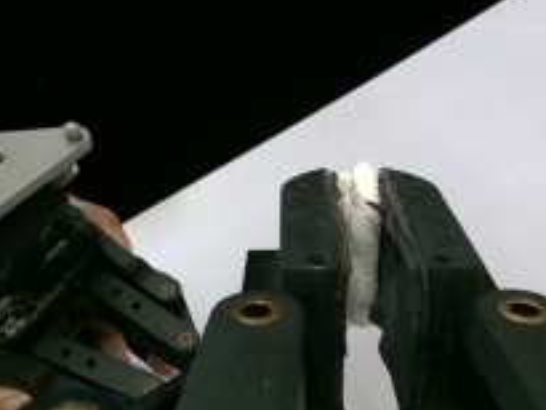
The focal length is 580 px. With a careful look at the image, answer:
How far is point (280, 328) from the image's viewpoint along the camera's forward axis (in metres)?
0.069

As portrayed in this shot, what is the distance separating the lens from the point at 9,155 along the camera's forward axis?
0.183m

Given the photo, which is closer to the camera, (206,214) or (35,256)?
(35,256)

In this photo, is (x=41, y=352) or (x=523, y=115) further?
(x=523, y=115)

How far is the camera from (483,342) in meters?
0.068

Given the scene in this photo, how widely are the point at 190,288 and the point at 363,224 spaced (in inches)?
11.75

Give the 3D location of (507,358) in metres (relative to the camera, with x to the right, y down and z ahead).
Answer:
(0.025, 0.017, 0.062)

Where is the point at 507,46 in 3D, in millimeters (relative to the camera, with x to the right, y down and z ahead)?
(180, -121, 429)

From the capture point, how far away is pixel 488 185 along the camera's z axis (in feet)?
1.080

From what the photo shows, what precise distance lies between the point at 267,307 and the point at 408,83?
0.413 meters

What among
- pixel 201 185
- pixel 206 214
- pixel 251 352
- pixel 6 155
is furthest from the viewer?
pixel 201 185

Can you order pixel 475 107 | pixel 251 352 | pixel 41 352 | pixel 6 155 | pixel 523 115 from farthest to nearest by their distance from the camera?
1. pixel 475 107
2. pixel 523 115
3. pixel 41 352
4. pixel 6 155
5. pixel 251 352

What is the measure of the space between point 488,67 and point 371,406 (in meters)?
0.274

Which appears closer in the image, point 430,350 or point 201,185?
point 430,350

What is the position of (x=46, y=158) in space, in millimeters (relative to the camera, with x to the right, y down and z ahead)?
(-71, -15, 184)

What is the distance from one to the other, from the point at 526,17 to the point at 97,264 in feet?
1.283

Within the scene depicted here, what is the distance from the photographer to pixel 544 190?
0.999ft

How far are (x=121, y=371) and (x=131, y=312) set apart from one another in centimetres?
2.2

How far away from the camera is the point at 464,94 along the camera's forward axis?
16.05 inches

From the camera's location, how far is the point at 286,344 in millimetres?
66

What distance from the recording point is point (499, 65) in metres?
0.416

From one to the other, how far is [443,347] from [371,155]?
1.103 ft

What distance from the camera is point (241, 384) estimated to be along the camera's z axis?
0.060 meters
